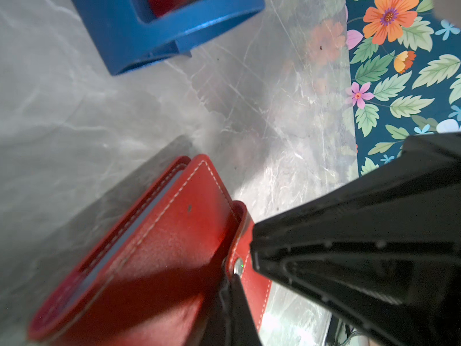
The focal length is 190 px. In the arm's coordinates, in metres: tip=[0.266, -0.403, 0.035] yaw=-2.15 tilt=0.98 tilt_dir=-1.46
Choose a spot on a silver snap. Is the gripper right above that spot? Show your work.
Silver snap: pixel (238, 266)
Spot straight below the gripper: (207, 271)
Error right in the picture ≈ 0.001 m
Error up in the picture ≈ 0.006 m
Picture right, in the arm's axes = (cos(yaw), sin(yaw)) = (cos(-2.15), sin(-2.15)) = (-0.547, -0.837)
Picture up, in the arm's axes = (-sin(yaw), cos(yaw)) = (0.837, -0.547)
Move = error right · picture right + error up · picture up = 0.001 · (-0.547, -0.837) + 0.006 · (0.837, -0.547) = (0.004, -0.004) m
Target = tip + move = (0.266, -0.403) + (0.004, -0.004) = (0.270, -0.407) m
Length of the move = √(0.004² + (-0.004)²) = 0.006 m
Lined up (within 0.02 m)? 0.006 < 0.02, so yes
